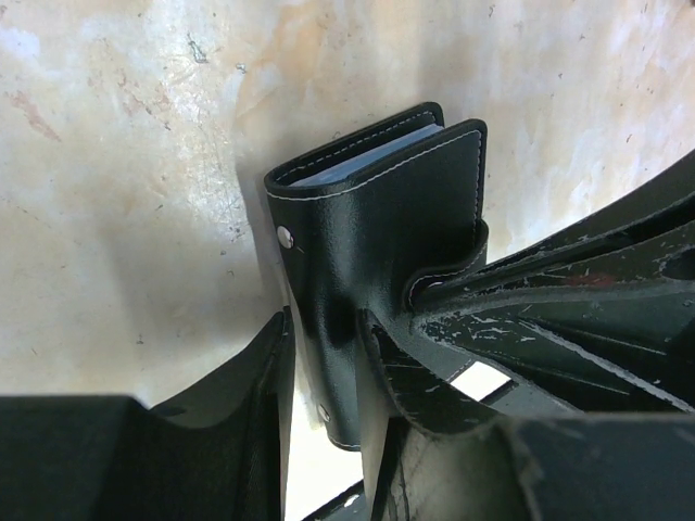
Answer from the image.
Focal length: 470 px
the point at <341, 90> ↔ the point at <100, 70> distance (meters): 0.066
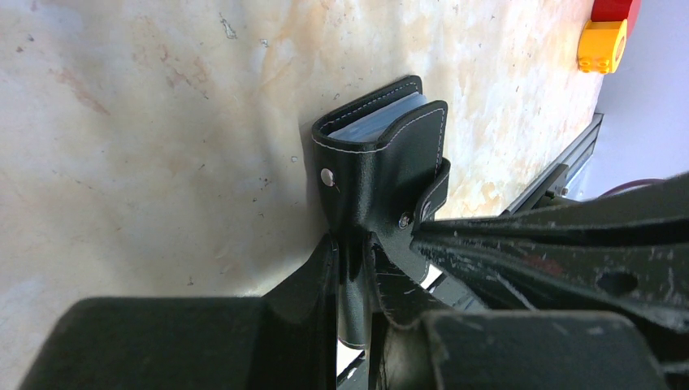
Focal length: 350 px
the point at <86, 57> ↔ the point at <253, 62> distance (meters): 0.041
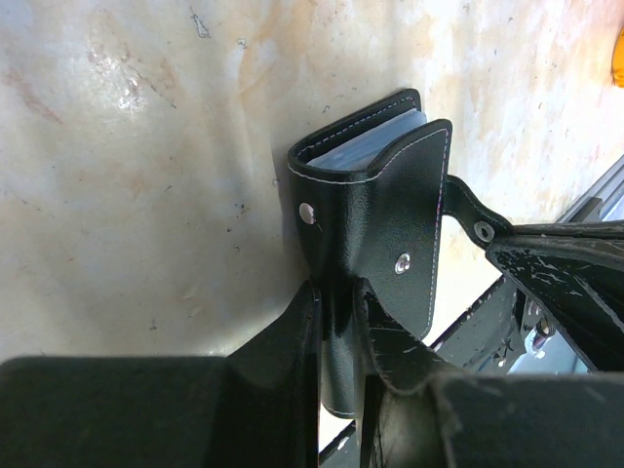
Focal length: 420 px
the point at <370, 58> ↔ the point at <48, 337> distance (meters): 0.122
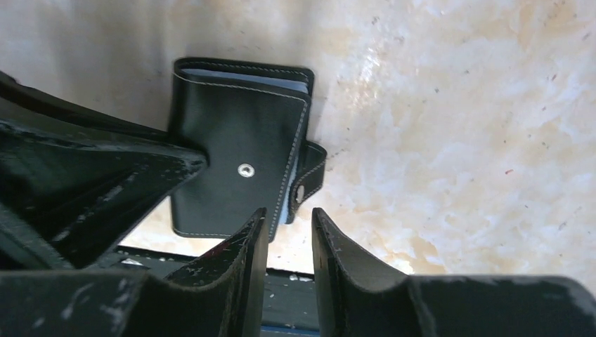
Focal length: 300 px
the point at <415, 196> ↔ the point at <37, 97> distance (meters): 0.211
